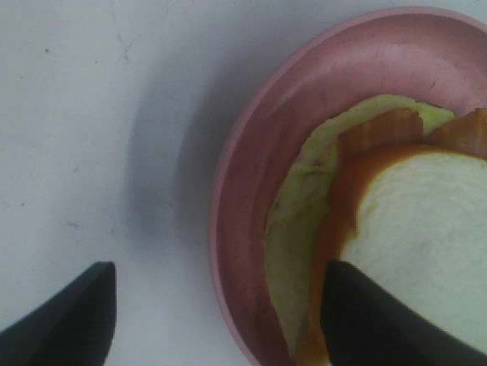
Counting only the direction the gripper points, the pink plate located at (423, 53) is ahead of the jaw tips by 12 centimeters.
The up/down move of the end effector in its own frame that lines it up with the pink plate is 6 centimeters up.
To be in line with the pink plate, the fingertips should slide 11 centimeters to the right.
